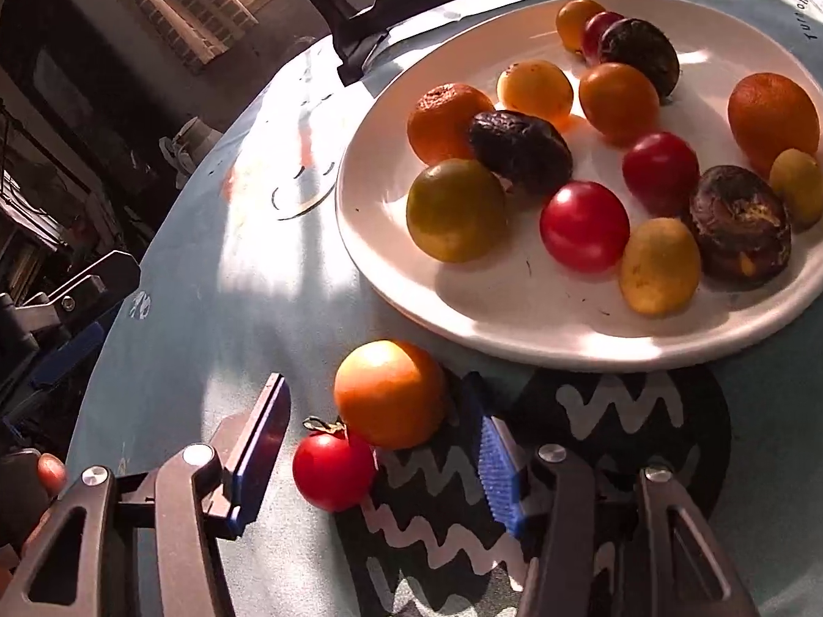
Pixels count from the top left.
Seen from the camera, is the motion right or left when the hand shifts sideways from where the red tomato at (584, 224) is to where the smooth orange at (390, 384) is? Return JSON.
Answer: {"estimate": "left"}
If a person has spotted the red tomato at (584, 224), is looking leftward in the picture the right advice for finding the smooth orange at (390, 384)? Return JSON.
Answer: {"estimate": "yes"}
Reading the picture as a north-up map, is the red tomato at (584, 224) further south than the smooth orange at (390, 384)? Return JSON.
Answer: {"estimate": "no"}
